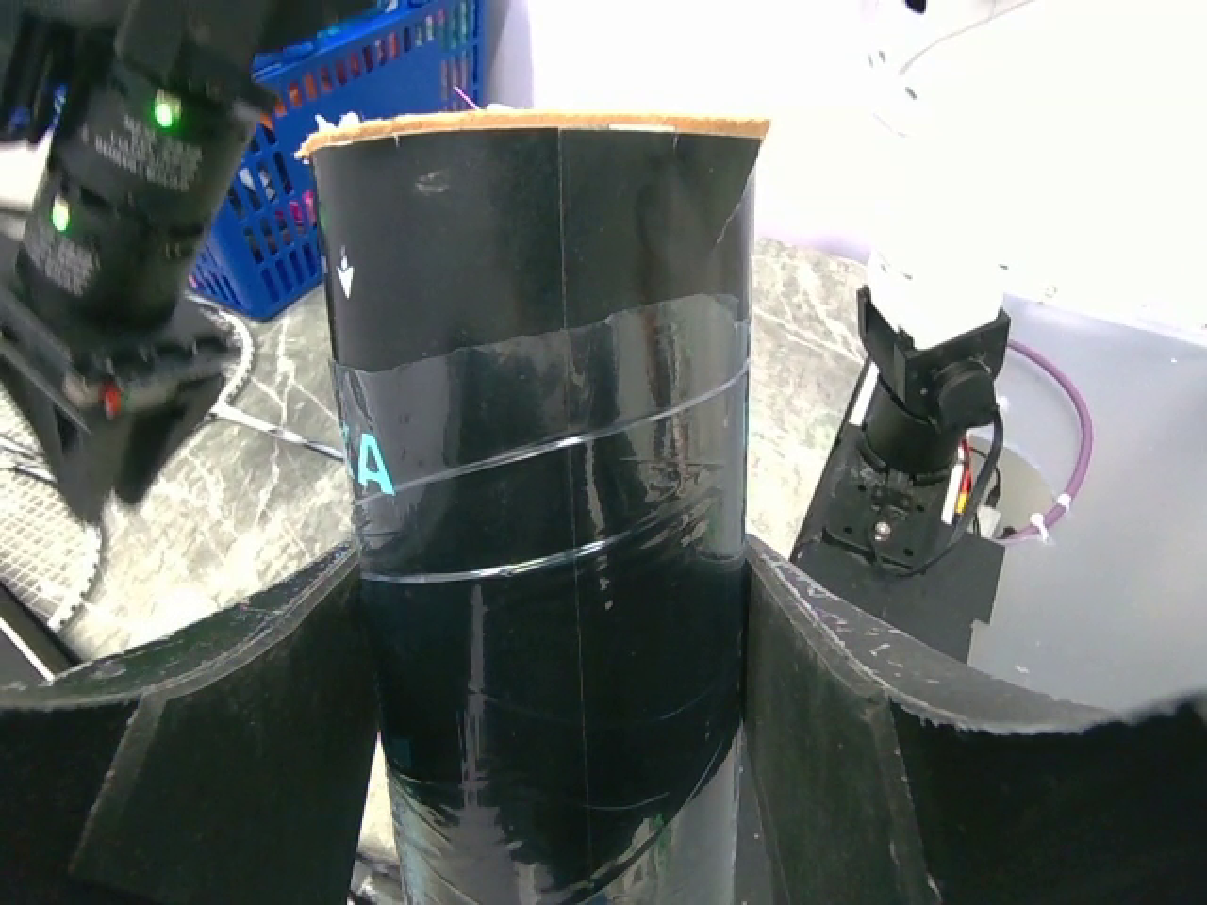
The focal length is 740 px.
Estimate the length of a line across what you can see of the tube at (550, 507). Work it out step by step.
True size ≈ 5.8 cm
Edges: (355, 507), (744, 507)
Size in pixels = 744 - 355 = 389 px
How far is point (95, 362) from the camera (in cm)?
28.5
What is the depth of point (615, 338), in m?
0.091
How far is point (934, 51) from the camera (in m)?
0.293
